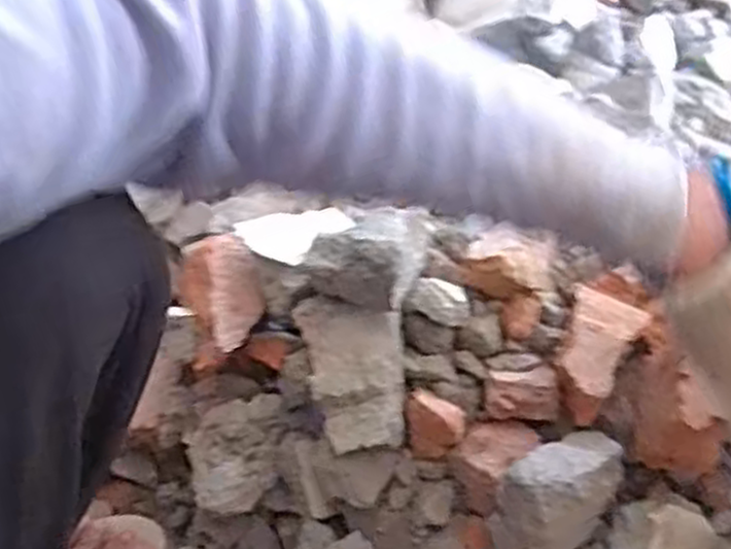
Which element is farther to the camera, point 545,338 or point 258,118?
point 545,338

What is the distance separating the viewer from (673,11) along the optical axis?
2.231ft

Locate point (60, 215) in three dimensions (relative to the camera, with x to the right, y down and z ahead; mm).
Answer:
(-97, -19, 264)

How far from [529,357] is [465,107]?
0.829 ft

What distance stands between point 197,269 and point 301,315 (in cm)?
11.0

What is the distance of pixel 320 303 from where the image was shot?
20.09 inches

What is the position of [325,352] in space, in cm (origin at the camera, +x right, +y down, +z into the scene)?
(-2.4, 4.8, 50.0)

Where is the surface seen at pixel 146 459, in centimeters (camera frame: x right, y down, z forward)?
(-17.2, 14.7, 64.6)

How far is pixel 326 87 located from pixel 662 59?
451mm

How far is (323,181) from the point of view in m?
0.304

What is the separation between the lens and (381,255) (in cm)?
47.0

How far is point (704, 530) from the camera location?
0.476 m

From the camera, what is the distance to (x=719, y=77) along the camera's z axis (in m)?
0.638

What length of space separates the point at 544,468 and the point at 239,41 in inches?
11.13

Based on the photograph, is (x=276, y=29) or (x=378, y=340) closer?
(x=276, y=29)

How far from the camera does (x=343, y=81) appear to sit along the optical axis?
28.0 cm

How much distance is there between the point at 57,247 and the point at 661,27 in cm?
55.4

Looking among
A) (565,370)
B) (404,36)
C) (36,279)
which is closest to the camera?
(36,279)

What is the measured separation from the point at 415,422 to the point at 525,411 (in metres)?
0.068

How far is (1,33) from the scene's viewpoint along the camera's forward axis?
0.213 metres

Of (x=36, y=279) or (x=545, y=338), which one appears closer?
(x=36, y=279)

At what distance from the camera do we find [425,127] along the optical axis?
0.947 ft

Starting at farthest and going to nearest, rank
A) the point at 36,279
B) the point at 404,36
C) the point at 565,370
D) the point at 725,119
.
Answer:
the point at 725,119
the point at 565,370
the point at 404,36
the point at 36,279
